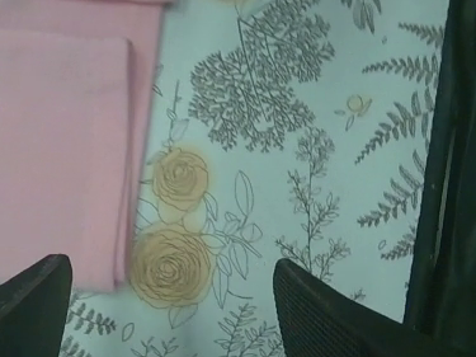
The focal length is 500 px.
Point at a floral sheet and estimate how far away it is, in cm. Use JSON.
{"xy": [300, 66], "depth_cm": 23.4}
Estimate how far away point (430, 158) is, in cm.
23.5
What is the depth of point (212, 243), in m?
0.23
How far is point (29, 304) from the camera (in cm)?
10.5
